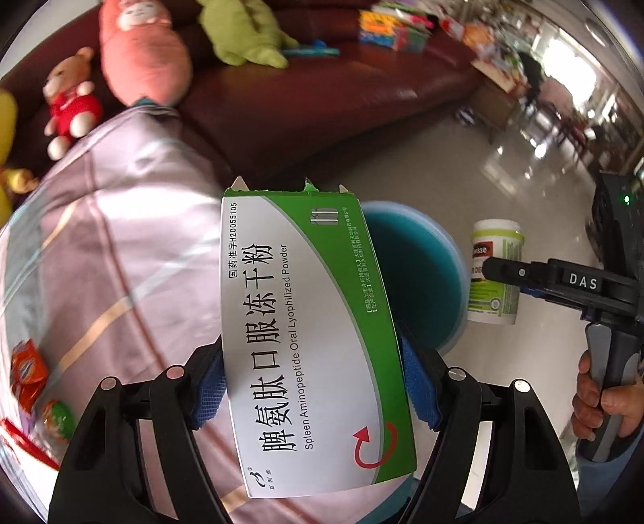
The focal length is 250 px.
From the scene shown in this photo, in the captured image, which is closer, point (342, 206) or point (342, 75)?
point (342, 206)

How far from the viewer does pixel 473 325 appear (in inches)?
28.62

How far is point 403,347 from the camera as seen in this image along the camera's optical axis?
0.10 meters

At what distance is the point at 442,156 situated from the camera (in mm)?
1138

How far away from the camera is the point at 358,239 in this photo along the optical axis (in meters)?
0.12

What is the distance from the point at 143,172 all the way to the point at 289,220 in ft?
0.84

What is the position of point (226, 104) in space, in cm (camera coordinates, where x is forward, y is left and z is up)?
(46.9, 20.9, 37.0)

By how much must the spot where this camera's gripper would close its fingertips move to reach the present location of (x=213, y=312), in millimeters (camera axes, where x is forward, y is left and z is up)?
(67, 86, -8)

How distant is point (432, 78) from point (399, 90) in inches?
14.57

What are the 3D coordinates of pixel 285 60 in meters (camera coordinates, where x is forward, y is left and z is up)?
(0.504, 0.081, 0.545)

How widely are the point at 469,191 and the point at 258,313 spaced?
1296 millimetres

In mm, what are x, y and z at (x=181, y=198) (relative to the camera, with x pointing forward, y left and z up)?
(231, 142, 67)

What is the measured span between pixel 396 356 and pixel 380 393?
0.02 m

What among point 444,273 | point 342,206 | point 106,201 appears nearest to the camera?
point 342,206

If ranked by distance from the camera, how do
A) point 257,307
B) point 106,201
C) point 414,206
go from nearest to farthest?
point 257,307, point 106,201, point 414,206

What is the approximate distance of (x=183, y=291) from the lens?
0.20 metres

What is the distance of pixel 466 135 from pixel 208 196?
178.5cm

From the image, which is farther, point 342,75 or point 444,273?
point 342,75

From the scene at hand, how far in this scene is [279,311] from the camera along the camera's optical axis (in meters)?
0.10

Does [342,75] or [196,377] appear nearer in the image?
[196,377]

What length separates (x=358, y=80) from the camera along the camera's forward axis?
0.59 metres

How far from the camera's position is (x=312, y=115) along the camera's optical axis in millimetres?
508

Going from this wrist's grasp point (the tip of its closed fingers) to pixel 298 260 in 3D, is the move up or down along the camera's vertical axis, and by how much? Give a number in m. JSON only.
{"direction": "up", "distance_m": 0.036}

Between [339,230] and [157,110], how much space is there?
431 mm

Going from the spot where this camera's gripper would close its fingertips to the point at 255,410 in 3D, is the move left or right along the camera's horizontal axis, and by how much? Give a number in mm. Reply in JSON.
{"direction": "left", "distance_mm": 22}

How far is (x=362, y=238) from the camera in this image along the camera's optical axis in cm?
11.6

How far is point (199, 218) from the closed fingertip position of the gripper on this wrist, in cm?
17.2
